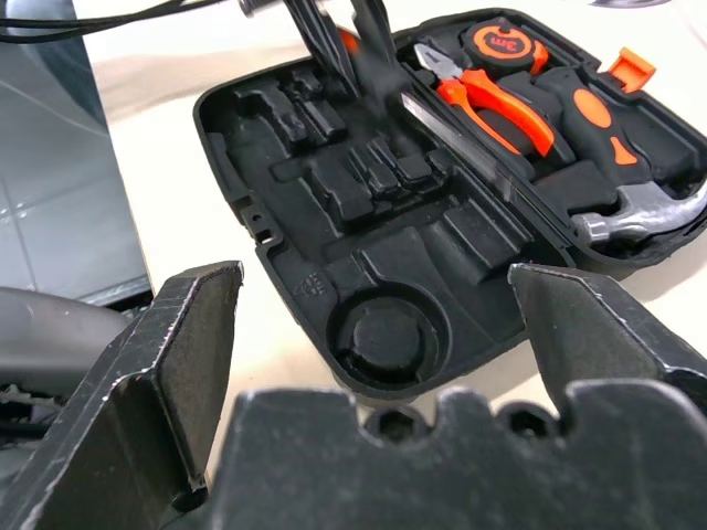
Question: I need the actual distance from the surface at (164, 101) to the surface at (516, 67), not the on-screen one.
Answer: 0.265 m.

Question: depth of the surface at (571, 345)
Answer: 0.078 m.

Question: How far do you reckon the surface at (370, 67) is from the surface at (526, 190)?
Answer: 0.127 m.

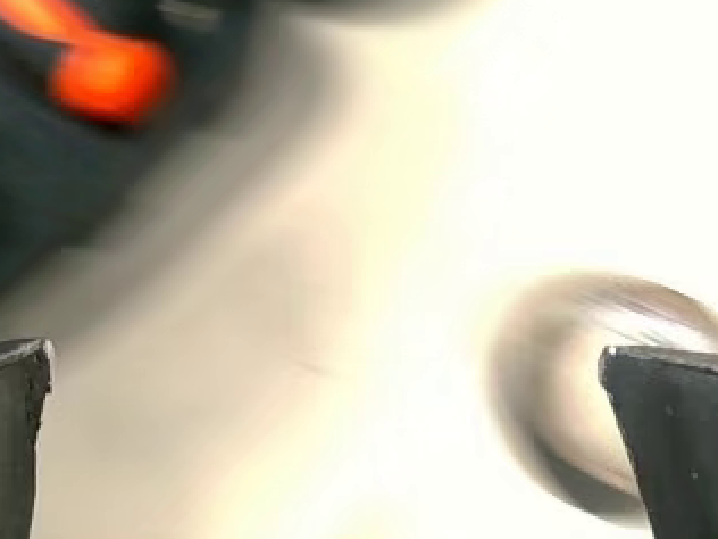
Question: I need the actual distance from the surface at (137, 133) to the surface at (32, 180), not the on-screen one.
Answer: 0.026 m.

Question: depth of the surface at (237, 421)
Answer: 0.184 m.

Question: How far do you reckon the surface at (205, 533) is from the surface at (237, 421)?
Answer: 0.024 m.

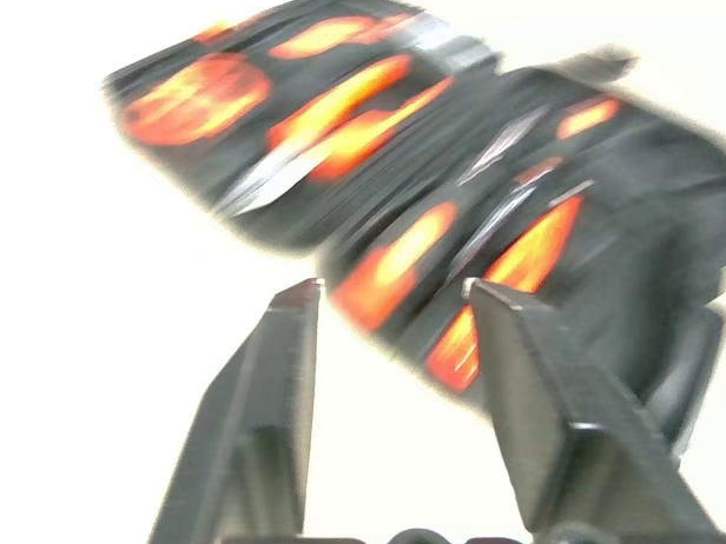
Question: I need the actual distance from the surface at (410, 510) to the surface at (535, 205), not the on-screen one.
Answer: 0.137 m.

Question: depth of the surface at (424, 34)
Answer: 0.296 m.

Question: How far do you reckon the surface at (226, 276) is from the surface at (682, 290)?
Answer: 0.189 m.

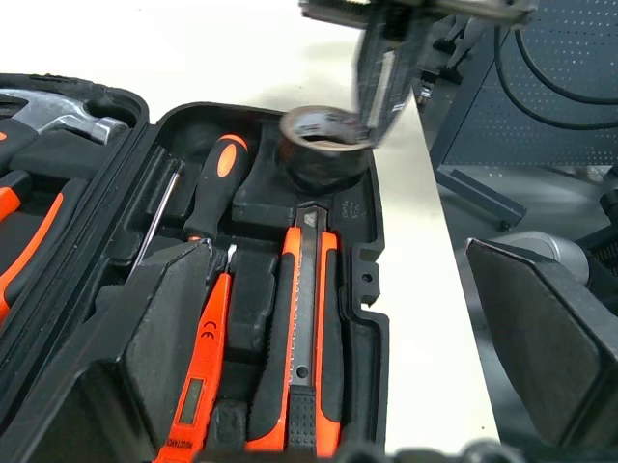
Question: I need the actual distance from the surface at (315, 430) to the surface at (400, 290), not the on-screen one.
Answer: 0.092 m.

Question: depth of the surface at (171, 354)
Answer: 0.075 m.

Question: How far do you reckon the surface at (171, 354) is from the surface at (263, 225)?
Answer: 0.139 m.

